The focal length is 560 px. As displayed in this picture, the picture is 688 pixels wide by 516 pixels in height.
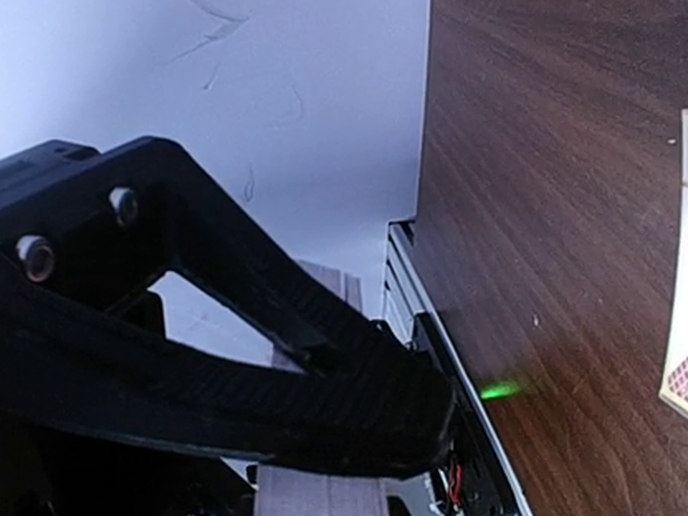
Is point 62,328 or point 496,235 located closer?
point 62,328

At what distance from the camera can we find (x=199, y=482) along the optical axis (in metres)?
0.141

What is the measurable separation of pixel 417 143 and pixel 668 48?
1.112ft

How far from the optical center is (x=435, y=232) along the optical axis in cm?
43.9

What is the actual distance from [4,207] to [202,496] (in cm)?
10.2

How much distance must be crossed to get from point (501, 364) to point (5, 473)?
0.296 m

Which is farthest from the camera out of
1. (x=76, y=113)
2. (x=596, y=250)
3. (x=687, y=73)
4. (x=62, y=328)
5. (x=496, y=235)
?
(x=76, y=113)

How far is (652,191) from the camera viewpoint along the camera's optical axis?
0.186m

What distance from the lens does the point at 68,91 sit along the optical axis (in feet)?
1.402

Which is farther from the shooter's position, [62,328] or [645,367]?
[645,367]

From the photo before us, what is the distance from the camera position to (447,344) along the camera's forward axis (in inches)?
16.95

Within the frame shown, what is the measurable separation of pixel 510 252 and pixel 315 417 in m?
0.266

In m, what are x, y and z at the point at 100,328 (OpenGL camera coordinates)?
(-0.031, -0.009, -0.066)

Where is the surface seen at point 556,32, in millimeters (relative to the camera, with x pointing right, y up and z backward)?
(99, 102, -231)

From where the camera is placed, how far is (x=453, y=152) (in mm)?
379

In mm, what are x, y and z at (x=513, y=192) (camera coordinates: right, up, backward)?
(94, 35, -300)

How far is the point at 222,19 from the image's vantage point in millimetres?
413

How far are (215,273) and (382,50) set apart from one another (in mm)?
385

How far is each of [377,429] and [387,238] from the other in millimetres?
503

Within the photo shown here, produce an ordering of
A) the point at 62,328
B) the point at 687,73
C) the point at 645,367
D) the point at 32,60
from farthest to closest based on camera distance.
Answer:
the point at 32,60 → the point at 645,367 → the point at 687,73 → the point at 62,328

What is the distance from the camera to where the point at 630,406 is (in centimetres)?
20.8

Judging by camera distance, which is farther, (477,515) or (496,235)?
(477,515)

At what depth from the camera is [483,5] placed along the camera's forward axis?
0.299m
